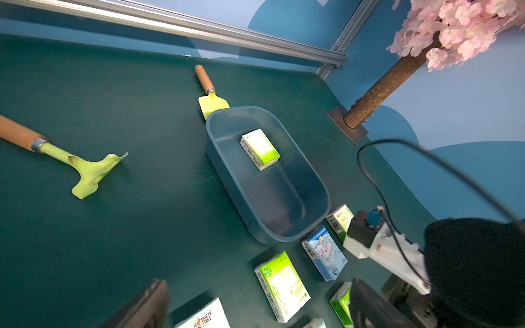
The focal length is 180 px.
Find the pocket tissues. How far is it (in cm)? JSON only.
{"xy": [260, 149], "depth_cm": 35.7}
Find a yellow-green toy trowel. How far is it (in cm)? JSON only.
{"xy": [212, 97], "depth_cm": 39.2}
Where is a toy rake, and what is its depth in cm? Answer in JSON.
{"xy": [85, 170], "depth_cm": 23.6}
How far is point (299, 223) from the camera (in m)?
0.34
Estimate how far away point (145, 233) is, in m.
0.24
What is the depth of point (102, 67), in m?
0.34
